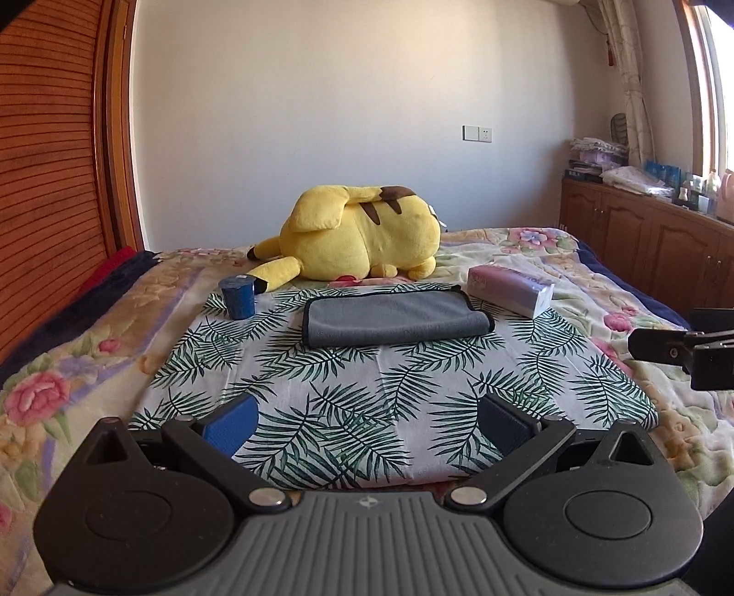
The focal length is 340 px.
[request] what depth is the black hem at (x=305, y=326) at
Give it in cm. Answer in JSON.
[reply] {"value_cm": 49.5}
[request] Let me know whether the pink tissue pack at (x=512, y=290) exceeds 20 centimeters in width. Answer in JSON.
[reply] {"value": false}
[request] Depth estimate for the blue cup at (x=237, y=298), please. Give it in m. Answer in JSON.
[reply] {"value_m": 0.556}
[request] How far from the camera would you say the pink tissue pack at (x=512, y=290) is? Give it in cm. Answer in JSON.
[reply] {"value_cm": 57.9}
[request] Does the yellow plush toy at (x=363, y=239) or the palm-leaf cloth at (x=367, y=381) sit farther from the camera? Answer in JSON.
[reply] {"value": "yellow plush toy"}
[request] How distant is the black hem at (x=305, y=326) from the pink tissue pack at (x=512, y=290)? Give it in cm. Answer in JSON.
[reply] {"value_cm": 36.6}
